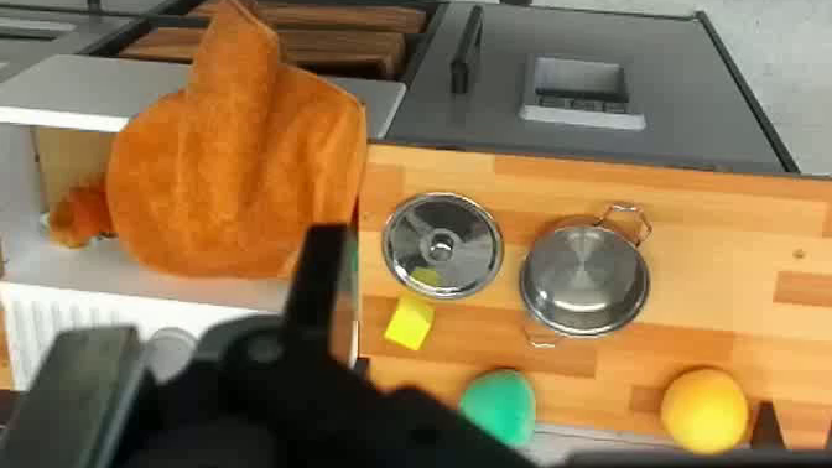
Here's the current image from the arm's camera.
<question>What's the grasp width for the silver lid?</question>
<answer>0.098 m</answer>
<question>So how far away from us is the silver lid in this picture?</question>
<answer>0.739 m</answer>
